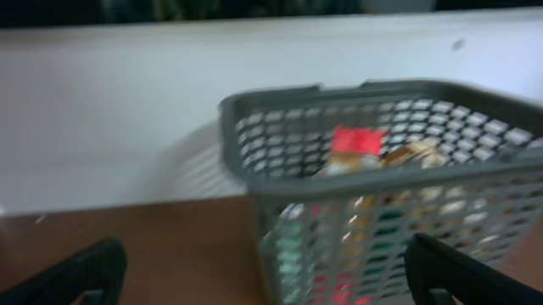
How far away from the viewer does the point at (407,77) sit? 58.8 cm
Please report the distance between the lens and the point at (46,235). 56.6 cm
How far does the camera sit from the point at (527,50)? 58.9 cm
Estimate how far from the lens the point at (260,182) is. 23.2 cm
How far does the camera sit from the point at (116,196)? 64.5 cm
